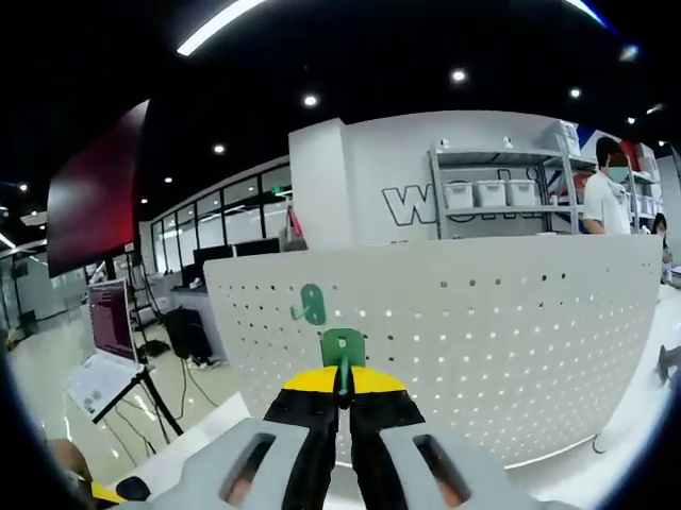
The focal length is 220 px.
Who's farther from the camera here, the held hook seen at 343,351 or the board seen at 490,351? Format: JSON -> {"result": "board"}
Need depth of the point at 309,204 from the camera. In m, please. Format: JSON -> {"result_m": 2.58}
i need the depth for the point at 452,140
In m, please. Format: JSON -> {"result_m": 2.15}
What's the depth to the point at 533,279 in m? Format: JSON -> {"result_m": 0.15}
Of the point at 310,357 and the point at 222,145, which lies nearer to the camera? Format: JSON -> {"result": "point at 310,357"}
